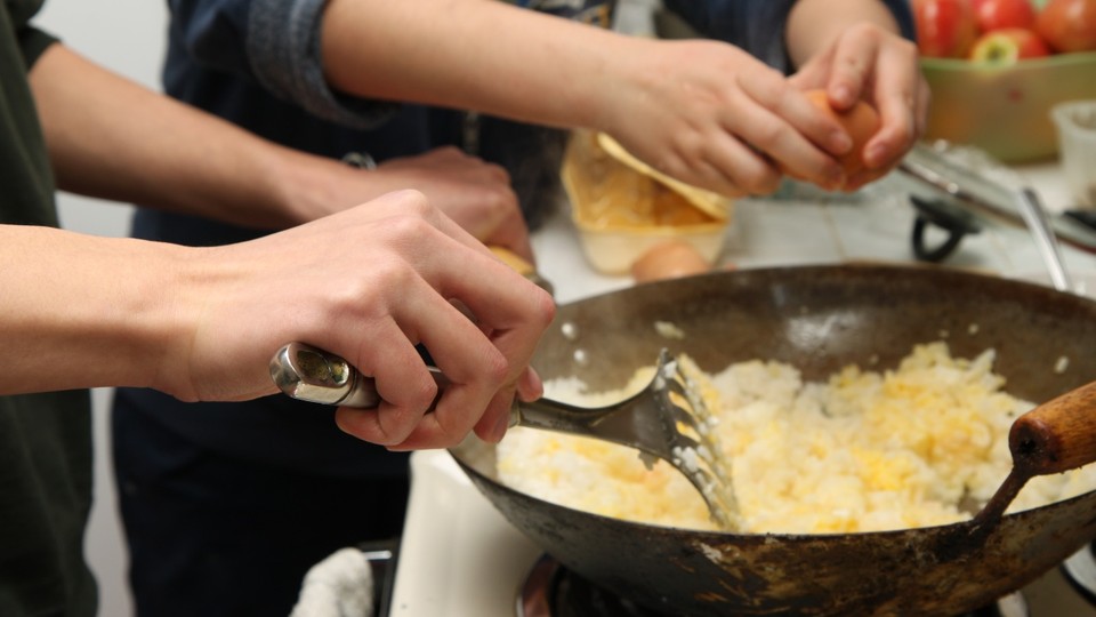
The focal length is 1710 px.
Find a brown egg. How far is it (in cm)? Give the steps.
Pixel: (853, 125)
Endpoints: (824, 90), (863, 167)
Apparent size = sqrt((863 - 824)**2 + (167 - 90)**2) = 86 px
True size ~ 5.3 cm
Depth = focal length * true size / apparent size = 1710 * 5.3 / 86 = 105.4 cm
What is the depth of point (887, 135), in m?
1.05
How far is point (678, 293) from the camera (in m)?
1.06
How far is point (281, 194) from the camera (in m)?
1.12
